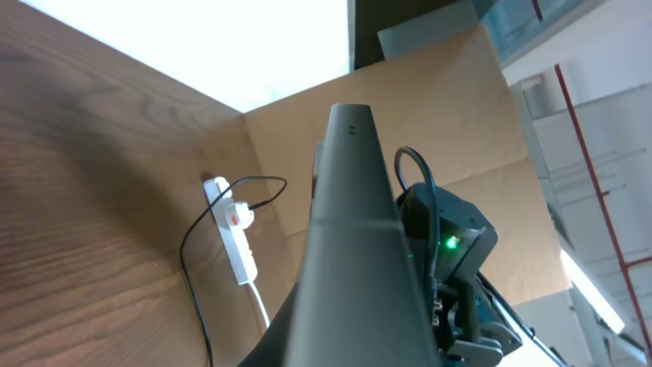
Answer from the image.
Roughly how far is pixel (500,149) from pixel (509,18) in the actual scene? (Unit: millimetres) Approximately 2727 millimetres
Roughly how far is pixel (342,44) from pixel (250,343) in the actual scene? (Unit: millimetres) Approximately 780 millimetres
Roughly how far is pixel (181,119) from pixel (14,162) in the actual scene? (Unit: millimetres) Approximately 348 millimetres
